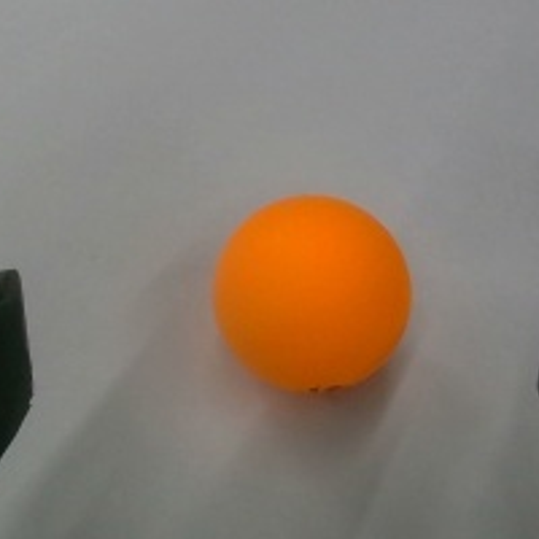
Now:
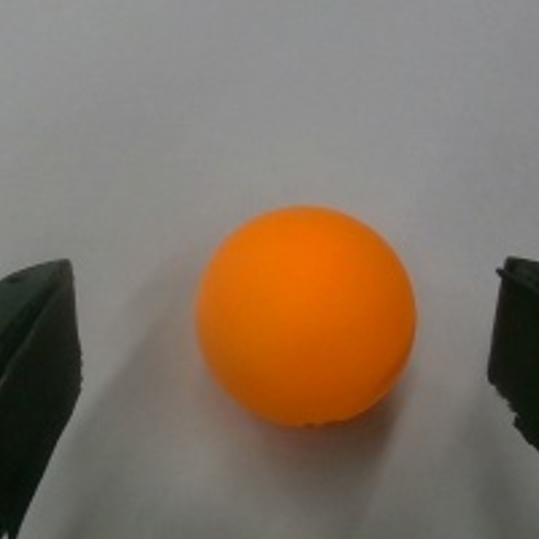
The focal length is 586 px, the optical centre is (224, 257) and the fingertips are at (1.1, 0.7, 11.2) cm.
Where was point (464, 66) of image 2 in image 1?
[462, 77]
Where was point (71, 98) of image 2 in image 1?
[85, 104]
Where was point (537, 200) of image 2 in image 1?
[529, 200]
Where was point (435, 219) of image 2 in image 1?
[433, 216]
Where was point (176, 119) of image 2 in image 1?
[186, 123]
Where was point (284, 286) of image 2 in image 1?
[293, 266]
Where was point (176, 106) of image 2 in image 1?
[186, 111]
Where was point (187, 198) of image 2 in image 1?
[198, 196]
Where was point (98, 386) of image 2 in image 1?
[118, 367]
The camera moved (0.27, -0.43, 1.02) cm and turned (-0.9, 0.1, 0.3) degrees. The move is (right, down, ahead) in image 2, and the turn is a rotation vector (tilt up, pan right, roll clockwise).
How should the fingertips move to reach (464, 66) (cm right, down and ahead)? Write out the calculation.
Same point in image 1: (462, 77)
Lens distortion: small
With the camera's turn undone = (462, 77) rotated by (0.9, -0.1, -0.3) degrees = (461, 66)
Shift in x = 461 - 464 = -3 px, too small to triangulate
Depth ≈ 19.0 cm
Right of the camera ≈ 7.9 cm
Down from the camera ≈ -6.3 cm
From the fingertips = (right, down, depth) - fingertips = (7.9, -6.3, 19.0) - (1.1, 0.7, 11.2) = (6.8, -7.0, 7.8) cm
Between the fingers? no
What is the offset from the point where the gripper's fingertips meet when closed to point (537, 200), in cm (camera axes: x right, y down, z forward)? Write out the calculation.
Same point in image 1: (529, 200)
Lens distortion: small
With the camera's turn undone = (529, 200) rotated by (0.9, -0.1, -0.3) degrees = (528, 189)
Shift in y = 189 - 200 = -11 px
Pixels from centre = 189 - 257 = -68 px
Depth = (focal length * move down - pixels from centre * move ahead) / shift = (586 * (-0.43) - (-68) * 1.02) / (-11) = (-251.98 - (-69.36)) / (-11) = -182.62 / (-11) = 16.6 cm
Right of the camera = (x - centre x) * depth / focal length = (537 - 224) * 16.6 / 586 = 8.9 cm
Down from the camera = (y - centre y) * depth / focal length = (200 - 257) * 16.6 / 586 = -1.6 cm
From the fingertips = (right, down, depth) - fingertips = (8.9, -1.6, 16.6) - (1.1, 0.7, 11.2) = (7.8, -2.3, 5.4) cm
Between the fingers? no
